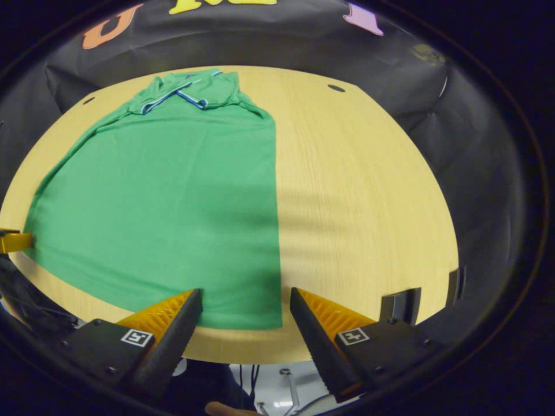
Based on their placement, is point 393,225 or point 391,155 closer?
point 393,225

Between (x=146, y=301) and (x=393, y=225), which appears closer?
(x=146, y=301)

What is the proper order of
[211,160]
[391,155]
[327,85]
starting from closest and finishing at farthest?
1. [211,160]
2. [391,155]
3. [327,85]

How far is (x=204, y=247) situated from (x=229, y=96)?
30.1 centimetres

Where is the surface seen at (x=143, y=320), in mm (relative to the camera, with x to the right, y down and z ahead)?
(-75, 77, 68)

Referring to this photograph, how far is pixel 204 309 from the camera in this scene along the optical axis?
123 millimetres

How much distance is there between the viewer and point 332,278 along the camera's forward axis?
0.160 meters

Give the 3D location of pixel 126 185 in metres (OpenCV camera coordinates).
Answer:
(-0.170, -0.032, 0.159)

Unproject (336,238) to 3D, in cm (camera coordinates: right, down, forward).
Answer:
(6.1, 3.4, 18.0)

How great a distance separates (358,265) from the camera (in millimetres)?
171

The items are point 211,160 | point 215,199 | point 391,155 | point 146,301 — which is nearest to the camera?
point 146,301

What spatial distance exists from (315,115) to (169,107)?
0.856 feet

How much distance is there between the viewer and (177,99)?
258 mm

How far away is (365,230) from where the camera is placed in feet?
0.630

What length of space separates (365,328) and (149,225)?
7.69 inches

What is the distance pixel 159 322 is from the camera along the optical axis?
0.072 m

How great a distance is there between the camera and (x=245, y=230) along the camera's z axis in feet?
0.543

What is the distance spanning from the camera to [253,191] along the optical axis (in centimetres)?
18.8

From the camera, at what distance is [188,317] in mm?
95

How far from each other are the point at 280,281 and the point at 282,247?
0.117 ft

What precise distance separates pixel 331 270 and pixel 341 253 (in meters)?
0.022

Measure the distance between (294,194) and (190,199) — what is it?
10.7 cm

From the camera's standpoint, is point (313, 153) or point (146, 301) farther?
point (313, 153)
